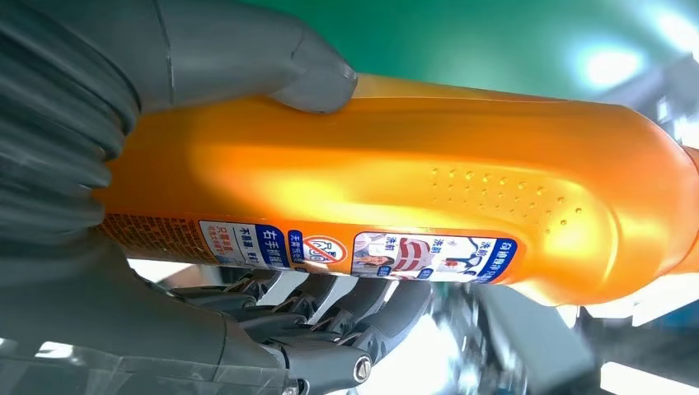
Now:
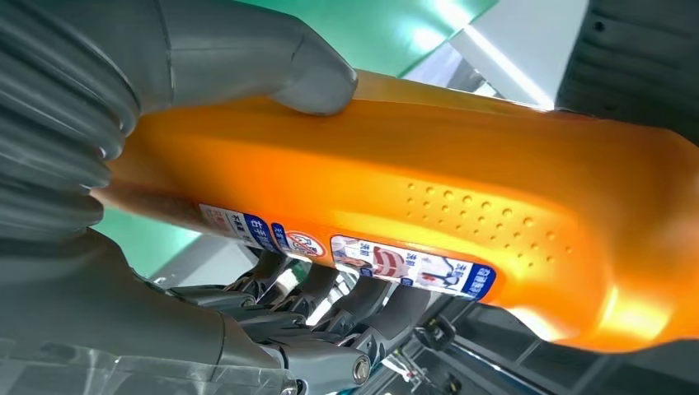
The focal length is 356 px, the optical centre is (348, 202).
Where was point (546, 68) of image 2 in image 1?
out of view
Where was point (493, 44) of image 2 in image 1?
out of view
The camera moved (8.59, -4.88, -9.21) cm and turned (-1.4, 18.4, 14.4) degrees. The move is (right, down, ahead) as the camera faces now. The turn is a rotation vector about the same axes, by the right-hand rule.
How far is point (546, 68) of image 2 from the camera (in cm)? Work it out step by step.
Same point in image 1: out of view, so can't triangulate
Estimated depth ≈ 109.2 cm
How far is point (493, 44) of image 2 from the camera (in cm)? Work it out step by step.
Same point in image 1: out of view, so can't triangulate
Estimated depth ≈ 117.8 cm
